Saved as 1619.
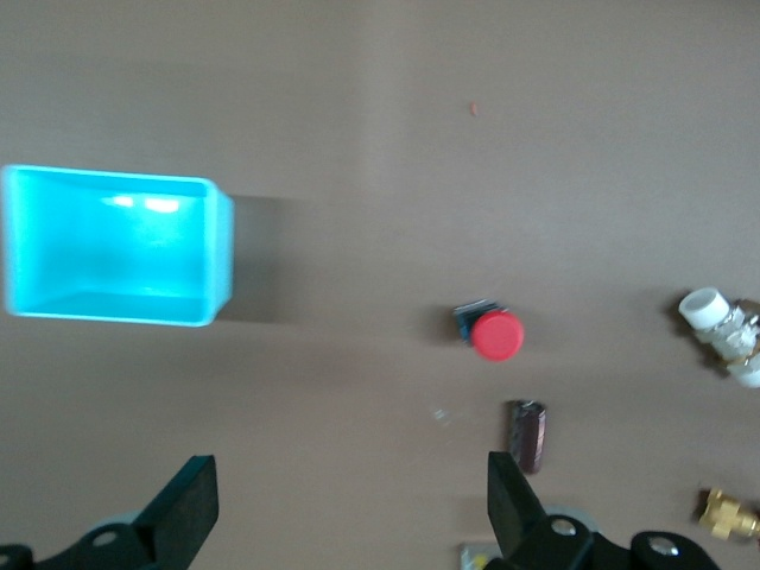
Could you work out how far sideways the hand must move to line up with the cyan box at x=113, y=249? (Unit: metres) left: 0.226
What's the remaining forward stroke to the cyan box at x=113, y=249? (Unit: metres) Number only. 0.241
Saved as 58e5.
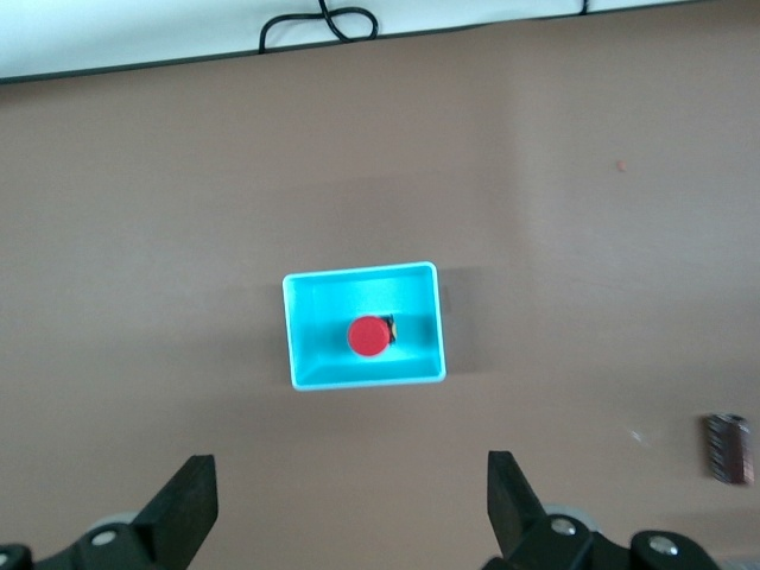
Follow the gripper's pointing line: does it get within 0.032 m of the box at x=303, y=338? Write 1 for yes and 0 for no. 0
